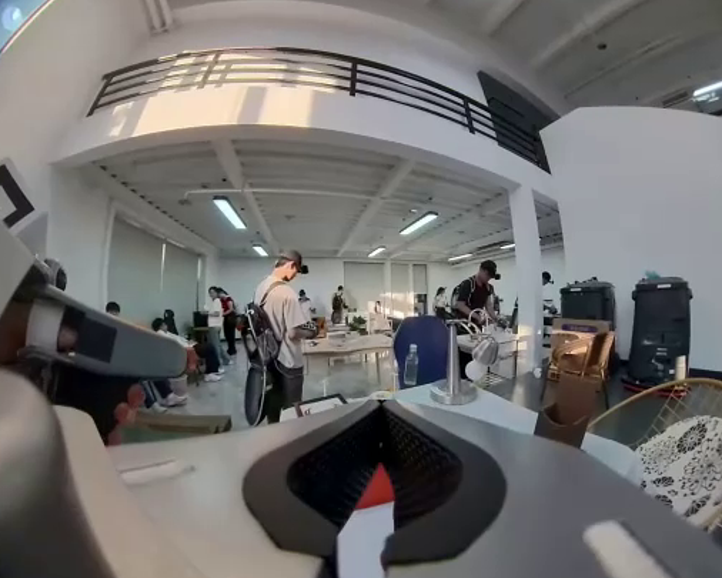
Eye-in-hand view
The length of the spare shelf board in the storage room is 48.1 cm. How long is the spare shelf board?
The spare shelf board is 48.1 cm long.
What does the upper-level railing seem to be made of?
The railing seems to be made of dark-painted metal.
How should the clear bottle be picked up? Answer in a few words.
Gently, upright, around its body.
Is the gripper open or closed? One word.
Open
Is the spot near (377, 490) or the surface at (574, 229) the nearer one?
the spot near (377, 490)
